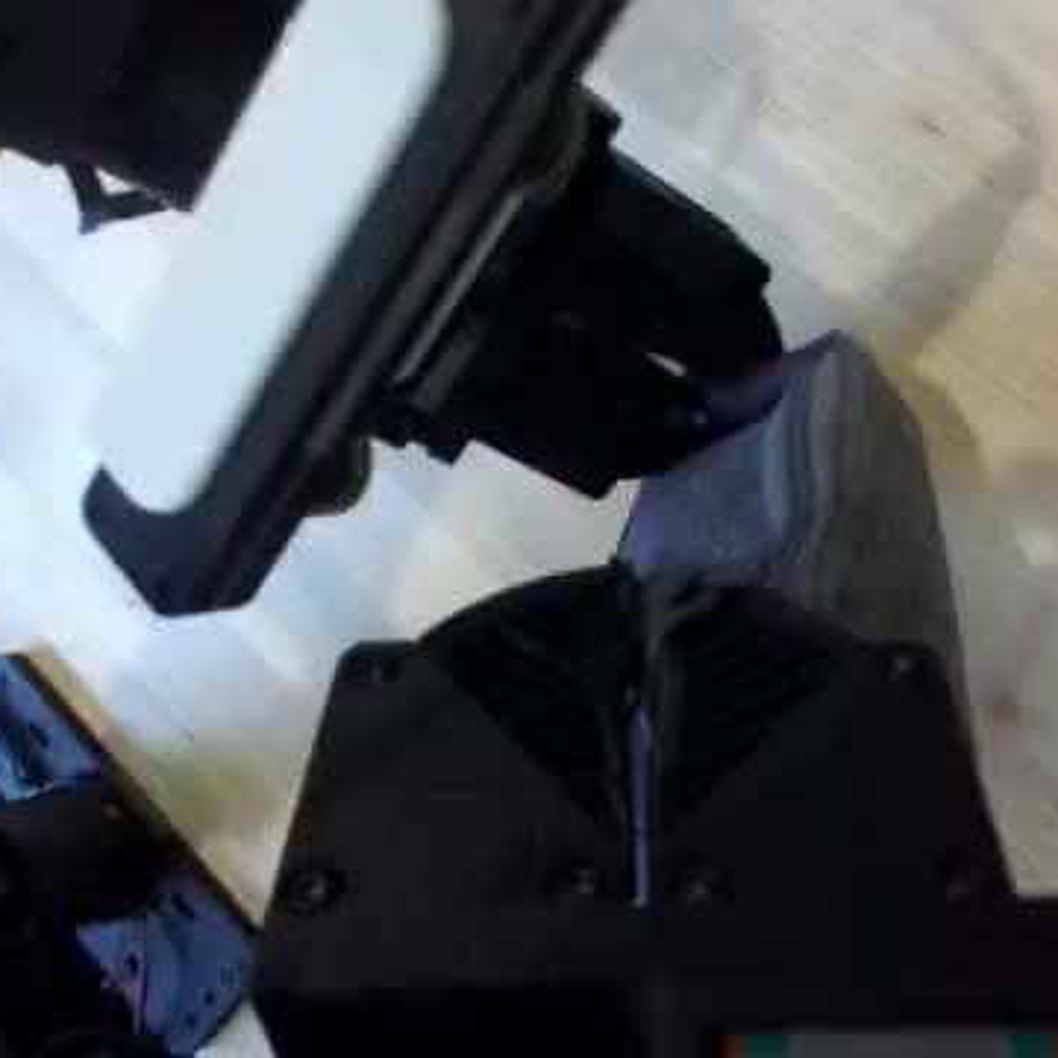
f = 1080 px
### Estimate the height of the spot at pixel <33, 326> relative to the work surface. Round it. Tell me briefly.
It's 0 cm up.

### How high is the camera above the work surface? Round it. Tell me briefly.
It's 40 cm up.

